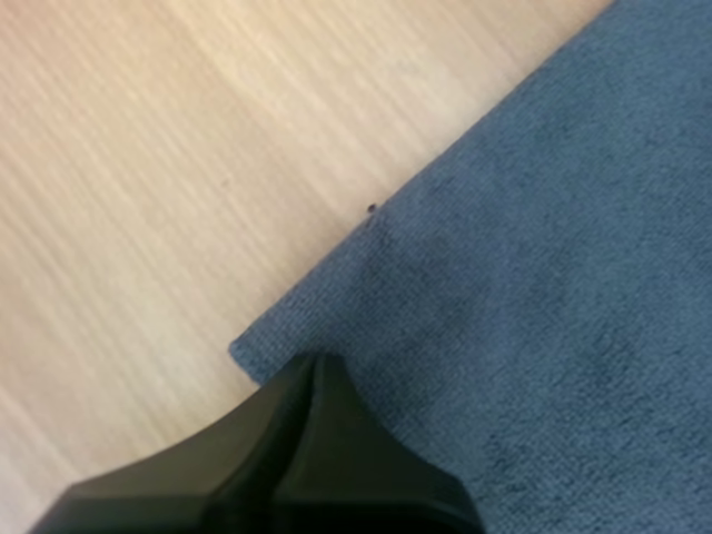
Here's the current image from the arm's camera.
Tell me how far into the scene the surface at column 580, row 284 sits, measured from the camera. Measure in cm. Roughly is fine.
about 14 cm
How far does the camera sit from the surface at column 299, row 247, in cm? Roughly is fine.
about 14 cm
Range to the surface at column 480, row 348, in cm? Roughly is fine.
about 14 cm
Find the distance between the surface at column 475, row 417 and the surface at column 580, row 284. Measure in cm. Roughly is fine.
about 6 cm
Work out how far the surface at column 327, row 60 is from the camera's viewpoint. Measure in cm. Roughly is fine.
about 15 cm
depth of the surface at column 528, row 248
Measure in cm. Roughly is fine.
about 14 cm
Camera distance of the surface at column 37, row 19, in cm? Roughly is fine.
about 15 cm
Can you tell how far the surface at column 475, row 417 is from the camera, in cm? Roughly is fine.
about 13 cm
